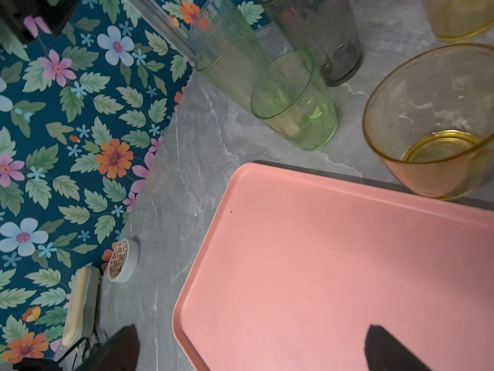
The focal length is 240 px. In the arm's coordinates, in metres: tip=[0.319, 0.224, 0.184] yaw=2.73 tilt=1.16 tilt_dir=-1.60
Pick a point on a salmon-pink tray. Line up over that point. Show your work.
Salmon-pink tray: pixel (323, 258)
Spot straight below the gripper: (373, 347)
Gap right in the picture ≈ -0.029 m
Gap up in the picture ≈ 0.080 m
Picture right, in the arm's axes = (cos(yaw), sin(yaw)) = (cos(2.73), sin(2.73)) = (-0.916, 0.400)
Picture up, in the arm's axes = (-sin(yaw), cos(yaw)) = (-0.400, -0.916)
Move = gap right × picture right + gap up × picture up = -0.029 × (-0.916, 0.400) + 0.080 × (-0.400, -0.916) = (-0.005, -0.085) m
New position = tip + move = (0.319, 0.224) + (-0.005, -0.085) = (0.314, 0.139) m
Length of the move = √((-0.005)² + (-0.085)²) = 0.085 m
Already lined up (within 0.02 m)? 0.085 ≥ 0.02, so no
